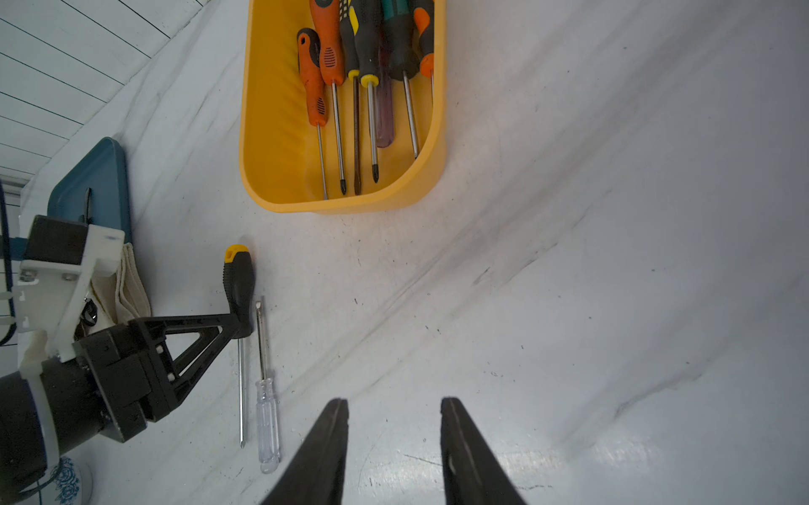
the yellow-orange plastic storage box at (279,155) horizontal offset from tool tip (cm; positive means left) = 10.5
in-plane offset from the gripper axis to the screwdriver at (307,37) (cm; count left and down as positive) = (8.2, -13.7)
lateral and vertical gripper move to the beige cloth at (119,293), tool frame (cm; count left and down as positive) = (33.6, 10.7)
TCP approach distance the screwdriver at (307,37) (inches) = 10.0
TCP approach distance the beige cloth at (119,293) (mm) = 221
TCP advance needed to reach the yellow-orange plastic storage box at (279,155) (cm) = 20.1
